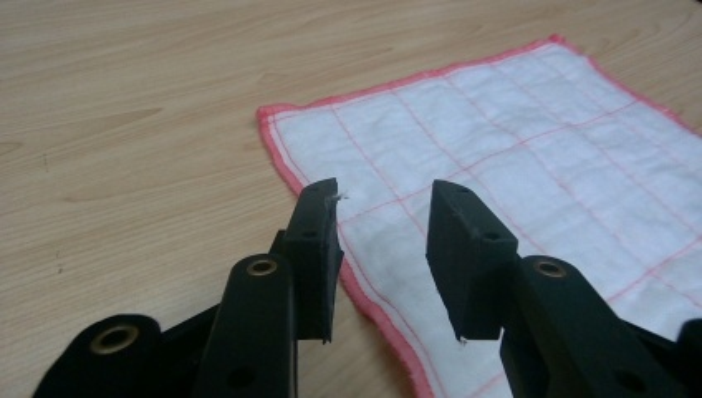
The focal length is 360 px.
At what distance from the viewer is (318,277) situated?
72 millimetres

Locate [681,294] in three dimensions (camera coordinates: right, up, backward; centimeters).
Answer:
(15.9, -4.6, -17.2)

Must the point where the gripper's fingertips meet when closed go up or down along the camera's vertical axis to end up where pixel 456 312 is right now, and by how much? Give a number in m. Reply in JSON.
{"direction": "down", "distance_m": 0.018}

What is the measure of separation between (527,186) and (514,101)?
0.080 m

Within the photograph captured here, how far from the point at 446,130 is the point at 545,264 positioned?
173 millimetres

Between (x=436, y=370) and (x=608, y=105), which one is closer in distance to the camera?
(x=436, y=370)

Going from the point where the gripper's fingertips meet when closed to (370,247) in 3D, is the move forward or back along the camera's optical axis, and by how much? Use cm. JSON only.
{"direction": "forward", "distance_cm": 6.1}

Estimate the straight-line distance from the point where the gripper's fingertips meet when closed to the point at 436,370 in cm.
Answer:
7.2

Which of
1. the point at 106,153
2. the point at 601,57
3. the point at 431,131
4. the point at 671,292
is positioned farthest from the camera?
the point at 601,57

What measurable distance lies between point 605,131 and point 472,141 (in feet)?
0.327

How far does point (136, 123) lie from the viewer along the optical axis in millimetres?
212

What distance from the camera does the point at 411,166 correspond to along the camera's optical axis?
209 mm

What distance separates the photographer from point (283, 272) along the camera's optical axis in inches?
2.56

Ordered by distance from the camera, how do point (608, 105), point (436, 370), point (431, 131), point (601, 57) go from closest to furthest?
point (436, 370) < point (431, 131) < point (608, 105) < point (601, 57)

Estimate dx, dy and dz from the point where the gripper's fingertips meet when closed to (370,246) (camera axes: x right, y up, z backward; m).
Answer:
(0.000, -0.015, -0.061)

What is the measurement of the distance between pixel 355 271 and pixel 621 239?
144 mm

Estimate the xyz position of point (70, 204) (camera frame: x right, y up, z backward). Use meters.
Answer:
(-0.137, -0.003, -0.174)

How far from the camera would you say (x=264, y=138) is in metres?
0.213

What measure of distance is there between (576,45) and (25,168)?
1.348ft

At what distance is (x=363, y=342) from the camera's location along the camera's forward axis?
147mm

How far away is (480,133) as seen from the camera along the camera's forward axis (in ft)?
0.762

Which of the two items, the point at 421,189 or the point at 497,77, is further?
the point at 497,77

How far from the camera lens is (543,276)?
0.217ft

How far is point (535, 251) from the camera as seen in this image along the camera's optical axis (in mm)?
180

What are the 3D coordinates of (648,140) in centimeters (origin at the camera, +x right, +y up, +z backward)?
(20.2, 4.0, -24.3)

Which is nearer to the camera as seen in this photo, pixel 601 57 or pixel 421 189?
pixel 421 189

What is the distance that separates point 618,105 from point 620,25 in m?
0.144
